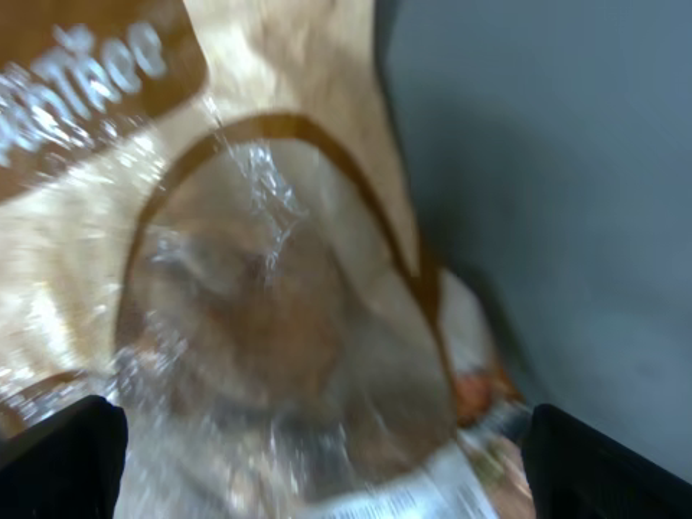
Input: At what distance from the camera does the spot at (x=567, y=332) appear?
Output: 5.4 in
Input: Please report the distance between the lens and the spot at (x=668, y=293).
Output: 5.2 in
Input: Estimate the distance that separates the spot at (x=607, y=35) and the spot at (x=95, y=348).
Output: 6.2 in
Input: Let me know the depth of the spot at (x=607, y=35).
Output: 4.7 in
